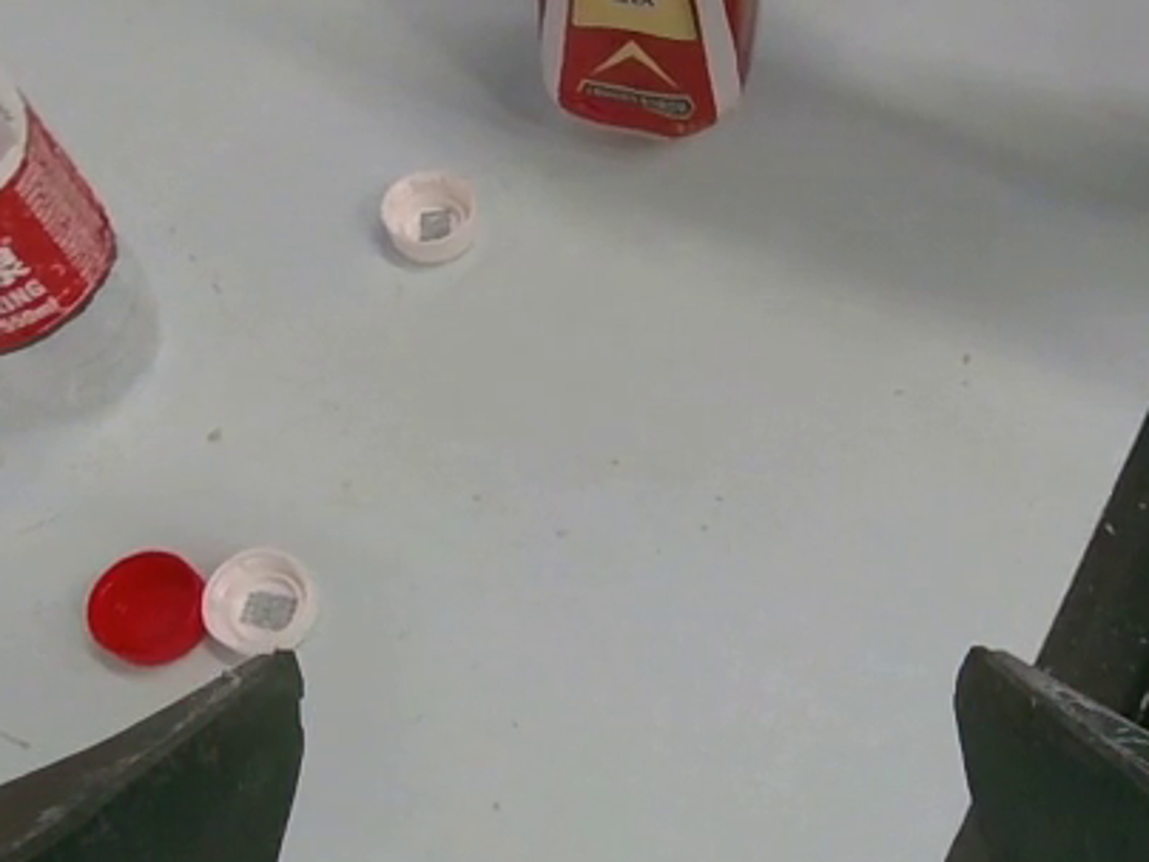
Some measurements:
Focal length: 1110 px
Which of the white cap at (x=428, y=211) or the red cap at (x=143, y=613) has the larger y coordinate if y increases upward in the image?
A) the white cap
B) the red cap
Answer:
A
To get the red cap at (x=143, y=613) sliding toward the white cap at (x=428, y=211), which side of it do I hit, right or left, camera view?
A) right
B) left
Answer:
B
